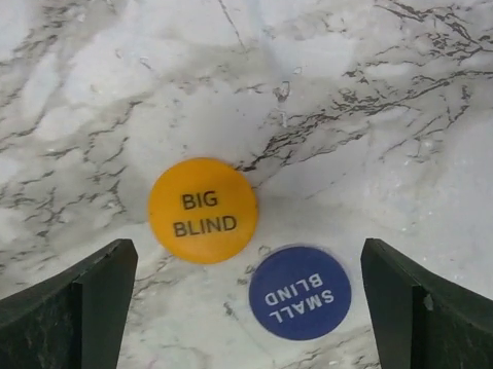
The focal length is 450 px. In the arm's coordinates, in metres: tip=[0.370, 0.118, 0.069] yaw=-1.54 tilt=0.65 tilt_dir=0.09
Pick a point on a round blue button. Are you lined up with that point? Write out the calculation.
Round blue button: pixel (301, 285)
Where the gripper would land if lowered vertically: (259, 210)
Offset right in the image ~ 0.019 m
Offset up in the image ~ -0.037 m
Image right, in the arm's axes = (cos(yaw), sin(yaw)) = (cos(-1.54), sin(-1.54)) = (0.031, -1.000)
Image up, in the arm's axes = (-sin(yaw), cos(yaw)) = (1.000, 0.031)
Move = offset right * image right + offset up * image up = 0.019 * (0.031, -1.000) + (-0.037) * (1.000, 0.031) = (-0.036, -0.020) m
Goal = tip + move = (0.370, 0.118) + (-0.036, -0.020) = (0.334, 0.098) m
Length of the move = sqrt((-0.036)**2 + (-0.020)**2) = 0.041 m
Lined up (within 0.02 m)? 0.041 >= 0.02, so no
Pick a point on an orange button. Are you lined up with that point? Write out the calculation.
Orange button: pixel (201, 199)
Where the gripper would land if lowered vertically: (259, 210)
Offset right in the image ~ -0.026 m
Offset up in the image ~ 0.005 m
Image right, in the arm's axes = (cos(yaw), sin(yaw)) = (cos(-1.54), sin(-1.54)) = (0.031, -1.000)
Image up, in the arm's axes = (-sin(yaw), cos(yaw)) = (1.000, 0.031)
Move = offset right * image right + offset up * image up = -0.026 * (0.031, -1.000) + 0.005 * (1.000, 0.031) = (0.004, 0.026) m
Goal = tip + move = (0.370, 0.118) + (0.004, 0.026) = (0.374, 0.144) m
Length of the move = sqrt(0.004**2 + 0.026**2) = 0.026 m
Lined up (within 0.02 m)? 0.026 >= 0.02, so no
